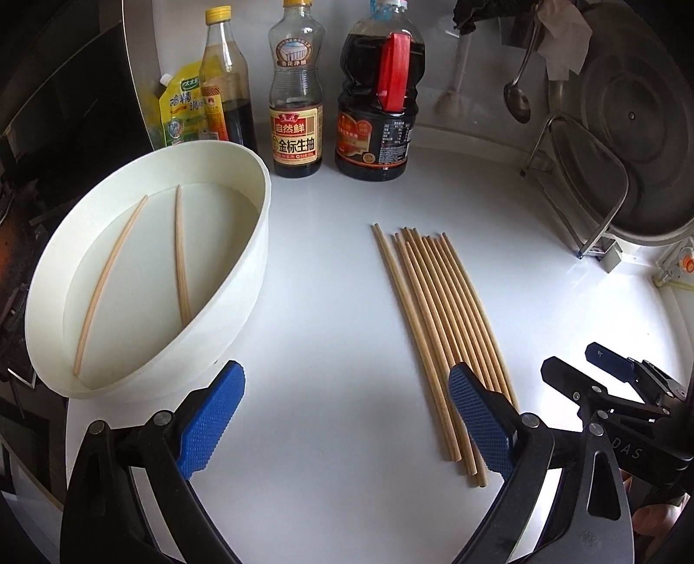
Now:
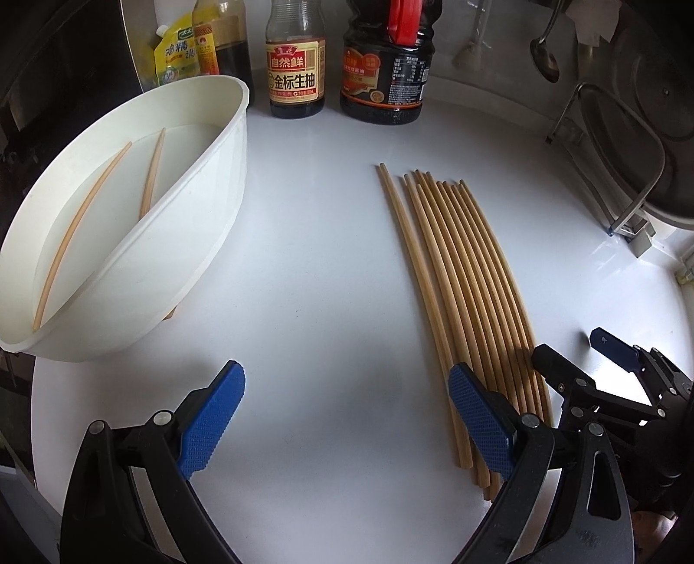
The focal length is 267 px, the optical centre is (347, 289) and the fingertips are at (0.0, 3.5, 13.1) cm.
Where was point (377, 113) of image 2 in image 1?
[368, 172]
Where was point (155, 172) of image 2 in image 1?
[181, 231]
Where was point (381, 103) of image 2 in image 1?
[372, 163]
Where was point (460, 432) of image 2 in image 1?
[458, 437]
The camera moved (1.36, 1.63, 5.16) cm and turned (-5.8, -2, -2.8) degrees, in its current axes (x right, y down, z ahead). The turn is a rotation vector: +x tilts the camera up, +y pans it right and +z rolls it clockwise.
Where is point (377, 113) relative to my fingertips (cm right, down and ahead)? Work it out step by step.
Match in image 1: (368, 172)
Lens distortion: too large to triangulate
Estimated depth ≈ 24.9 cm
Right of the camera ≈ 3.3 cm
Down from the camera ≈ -19.6 cm
From the fingertips = (right, down, depth) - fingertips = (3.3, -19.6, 24.9) - (0.0, 3.5, 13.1) = (3.3, -23.1, 11.8) cm
Would closing now pinch that exact spot? no
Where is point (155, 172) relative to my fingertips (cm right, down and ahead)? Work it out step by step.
Match in image 1: (181, 231)
Lens distortion: too large to triangulate
Estimated depth ≈ 17.7 cm
Right of the camera ≈ -17.3 cm
Down from the camera ≈ -10.6 cm
From the fingertips = (right, down, depth) - fingertips = (-17.3, -10.6, 17.7) - (0.0, 3.5, 13.1) = (-17.3, -14.1, 4.6) cm
Would closing now pinch that exact spot? no
